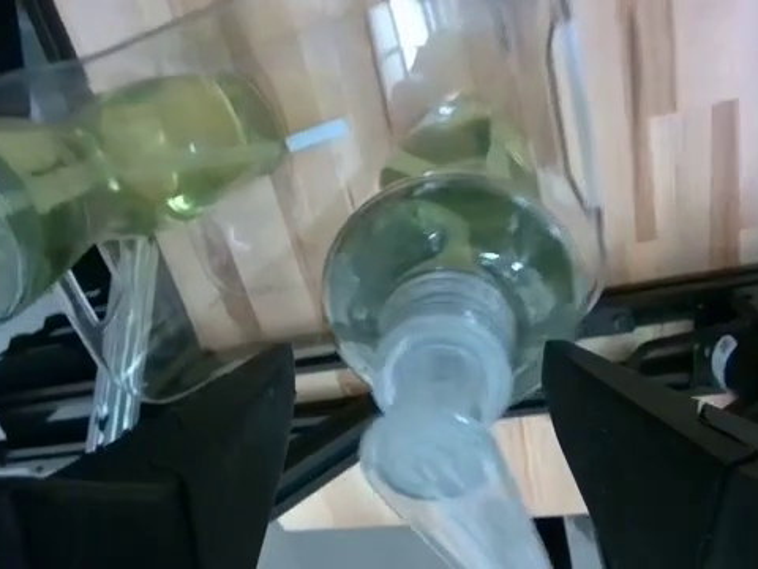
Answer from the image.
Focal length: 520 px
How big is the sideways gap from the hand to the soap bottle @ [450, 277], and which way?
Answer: right: 0.6 centimeters
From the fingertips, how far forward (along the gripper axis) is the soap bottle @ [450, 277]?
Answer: 1.9 centimeters
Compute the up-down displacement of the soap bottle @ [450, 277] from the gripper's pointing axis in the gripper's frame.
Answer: up: 1.3 centimeters
